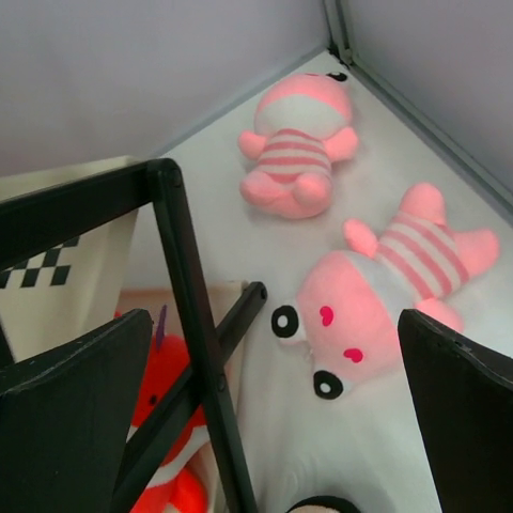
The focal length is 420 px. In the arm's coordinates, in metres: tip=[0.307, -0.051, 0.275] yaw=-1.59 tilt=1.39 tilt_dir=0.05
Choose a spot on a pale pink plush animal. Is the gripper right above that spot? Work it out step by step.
Pale pink plush animal: pixel (346, 307)
Where the gripper would land: (373, 421)
Gap right in the image ≈ -0.001 m
Gap up in the image ≈ 0.072 m
Image right, in the arm's axes = (cos(yaw), sin(yaw)) = (cos(-1.59), sin(-1.59)) = (-0.019, -1.000)
Image up, in the arm's axes = (-sin(yaw), cos(yaw)) = (1.000, -0.019)
Move = gap right × image right + gap up × image up = -0.001 × (-0.019, -1.000) + 0.072 × (1.000, -0.019) = (0.072, 0.000) m
Goal = tip + move = (0.307, -0.051) + (0.072, 0.000) = (0.379, -0.051) m
Distance to move = √(0.072² + 0.000²) = 0.072 m
Lined up (within 0.02 m)? 0.072 ≥ 0.02, so no
